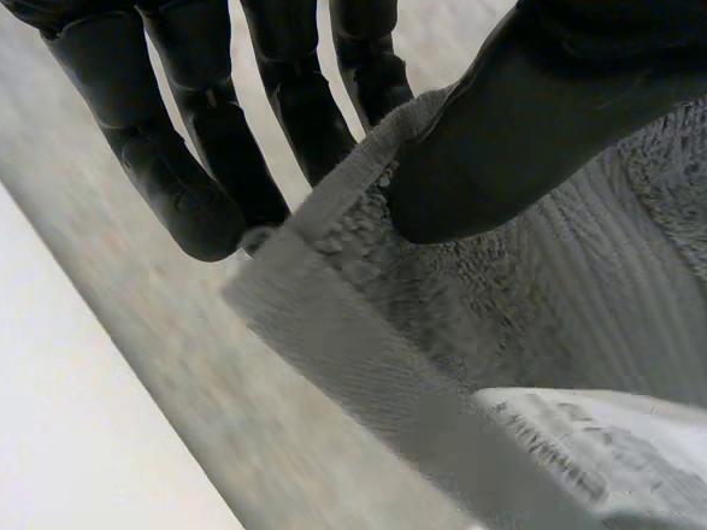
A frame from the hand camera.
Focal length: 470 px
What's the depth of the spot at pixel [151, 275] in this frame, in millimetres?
681
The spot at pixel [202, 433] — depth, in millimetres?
664
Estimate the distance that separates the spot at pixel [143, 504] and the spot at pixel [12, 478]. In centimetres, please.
15.2
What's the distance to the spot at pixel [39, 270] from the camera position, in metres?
0.615
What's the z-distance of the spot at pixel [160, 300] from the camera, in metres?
0.678
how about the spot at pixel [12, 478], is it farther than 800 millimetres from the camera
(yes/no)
No
